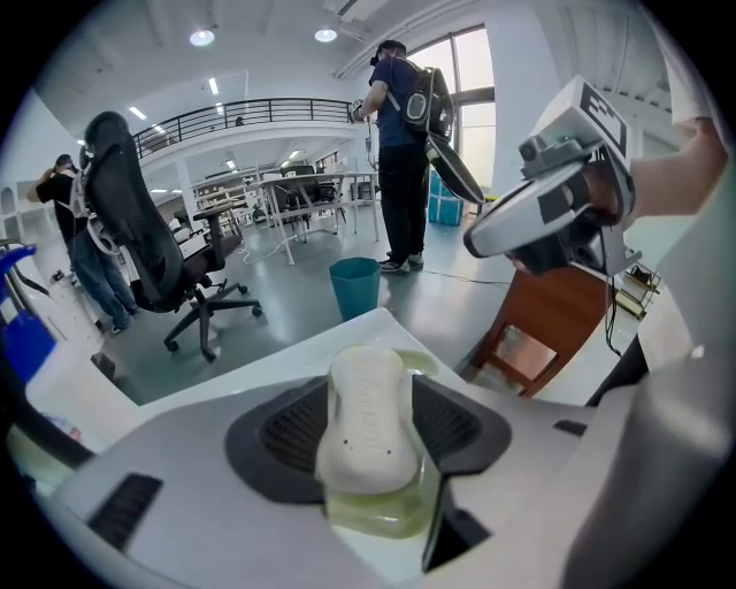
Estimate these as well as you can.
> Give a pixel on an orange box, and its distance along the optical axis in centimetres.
I can't answer that: there isn't an orange box in the photo.
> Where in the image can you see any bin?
(355, 290)
